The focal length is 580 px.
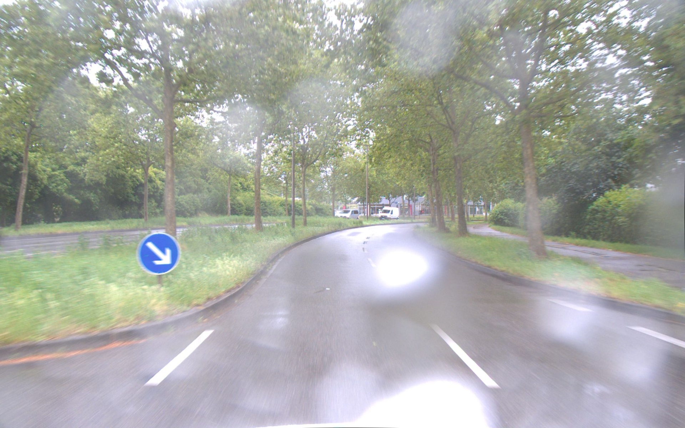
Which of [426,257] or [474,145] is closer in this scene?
[426,257]

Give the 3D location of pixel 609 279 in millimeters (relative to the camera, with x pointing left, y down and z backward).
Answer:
(-5983, 1497, -13176)

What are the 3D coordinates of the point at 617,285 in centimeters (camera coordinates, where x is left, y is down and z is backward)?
(-535, 142, -1145)

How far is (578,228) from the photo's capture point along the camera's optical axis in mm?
39097

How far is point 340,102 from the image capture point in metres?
29.8

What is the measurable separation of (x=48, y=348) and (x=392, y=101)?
886 inches

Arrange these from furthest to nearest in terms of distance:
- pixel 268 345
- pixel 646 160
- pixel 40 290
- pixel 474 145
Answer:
pixel 474 145
pixel 646 160
pixel 268 345
pixel 40 290

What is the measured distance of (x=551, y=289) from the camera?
12516 millimetres

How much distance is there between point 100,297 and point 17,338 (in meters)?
1.30

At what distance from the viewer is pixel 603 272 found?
536 inches

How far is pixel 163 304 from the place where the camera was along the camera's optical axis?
8.25 m

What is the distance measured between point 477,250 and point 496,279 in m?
5.43

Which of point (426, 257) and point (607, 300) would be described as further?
point (426, 257)

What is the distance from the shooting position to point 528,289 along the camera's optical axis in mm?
13013

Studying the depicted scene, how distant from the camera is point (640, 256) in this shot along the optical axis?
1972 centimetres

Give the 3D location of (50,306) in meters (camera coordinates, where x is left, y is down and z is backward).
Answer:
(3.75, 1.16, -7.26)

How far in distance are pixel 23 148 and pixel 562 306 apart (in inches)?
1370

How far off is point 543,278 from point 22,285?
1042 cm

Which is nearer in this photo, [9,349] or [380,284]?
[9,349]

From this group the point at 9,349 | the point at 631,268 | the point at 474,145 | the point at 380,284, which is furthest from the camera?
the point at 474,145

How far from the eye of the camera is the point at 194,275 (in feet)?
30.9

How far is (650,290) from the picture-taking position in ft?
34.2

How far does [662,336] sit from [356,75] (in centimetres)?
1178
